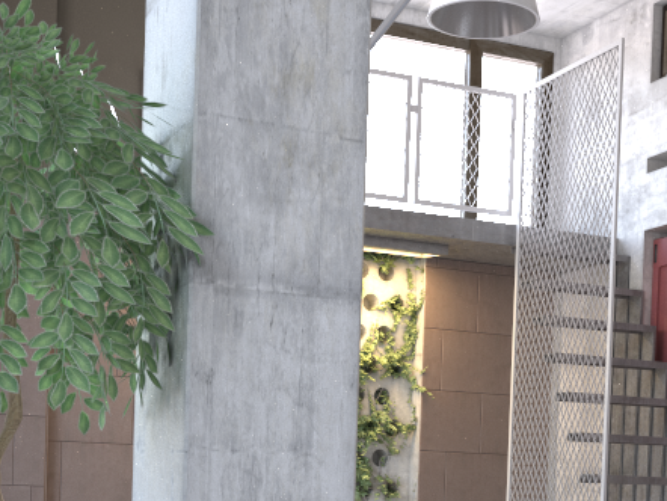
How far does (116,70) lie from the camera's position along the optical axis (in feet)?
34.1

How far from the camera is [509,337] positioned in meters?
11.2

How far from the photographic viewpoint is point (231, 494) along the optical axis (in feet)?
9.53

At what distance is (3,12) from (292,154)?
66 centimetres

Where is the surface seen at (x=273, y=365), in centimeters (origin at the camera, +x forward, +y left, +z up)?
(299, 13, -26)

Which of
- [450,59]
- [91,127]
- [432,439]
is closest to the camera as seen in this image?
[91,127]

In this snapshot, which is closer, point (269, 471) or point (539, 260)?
point (269, 471)

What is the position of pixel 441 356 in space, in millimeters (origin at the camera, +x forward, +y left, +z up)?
(10953, -886, -864)

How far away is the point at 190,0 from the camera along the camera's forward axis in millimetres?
3110

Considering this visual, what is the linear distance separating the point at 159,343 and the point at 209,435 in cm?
34

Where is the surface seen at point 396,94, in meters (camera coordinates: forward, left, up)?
(11.38, -0.52, 1.24)

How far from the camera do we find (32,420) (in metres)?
9.60

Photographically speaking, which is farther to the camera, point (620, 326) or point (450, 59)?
point (450, 59)

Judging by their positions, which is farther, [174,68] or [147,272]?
[174,68]

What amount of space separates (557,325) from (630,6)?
2.75m

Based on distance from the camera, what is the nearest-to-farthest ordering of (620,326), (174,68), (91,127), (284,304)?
(91,127)
(284,304)
(174,68)
(620,326)

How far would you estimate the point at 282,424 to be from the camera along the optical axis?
297 cm

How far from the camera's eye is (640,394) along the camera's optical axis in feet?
33.5

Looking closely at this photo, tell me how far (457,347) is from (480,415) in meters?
0.60

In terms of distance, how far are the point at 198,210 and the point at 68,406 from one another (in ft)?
2.15

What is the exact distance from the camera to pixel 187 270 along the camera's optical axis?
297 cm

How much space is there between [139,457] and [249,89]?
0.92 meters

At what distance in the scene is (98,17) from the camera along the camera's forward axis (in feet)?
34.1
